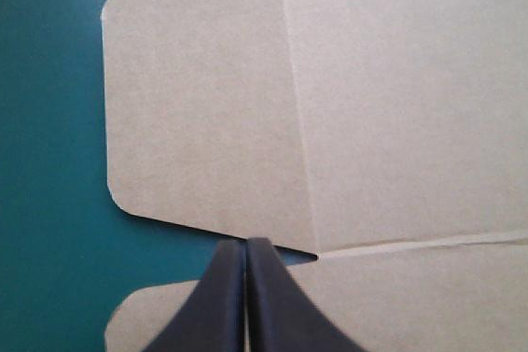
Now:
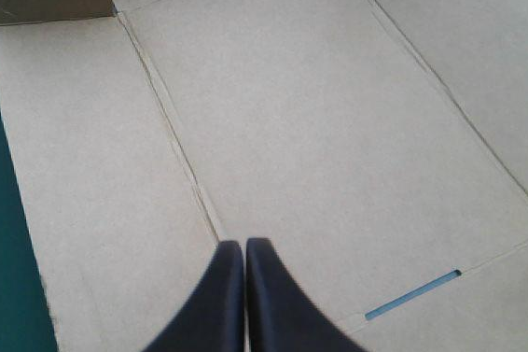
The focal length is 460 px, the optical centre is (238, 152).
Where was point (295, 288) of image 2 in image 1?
on the gripper
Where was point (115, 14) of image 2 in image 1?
out of view
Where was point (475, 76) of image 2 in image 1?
out of view
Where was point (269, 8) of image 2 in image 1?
out of view
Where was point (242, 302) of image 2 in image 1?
on the gripper
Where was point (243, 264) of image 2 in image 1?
on the gripper
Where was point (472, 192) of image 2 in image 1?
out of view
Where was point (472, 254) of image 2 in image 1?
out of view
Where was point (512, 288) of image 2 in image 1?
out of view
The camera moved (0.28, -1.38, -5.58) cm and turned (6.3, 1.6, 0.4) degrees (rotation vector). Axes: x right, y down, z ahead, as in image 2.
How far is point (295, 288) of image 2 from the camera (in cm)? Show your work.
Same point in image 1: it moves with the camera, so can't triangulate
Estimated depth ≈ 9.0 cm
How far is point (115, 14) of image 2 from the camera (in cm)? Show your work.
Same point in image 1: out of view, so can't triangulate
Estimated depth ≈ 35.5 cm
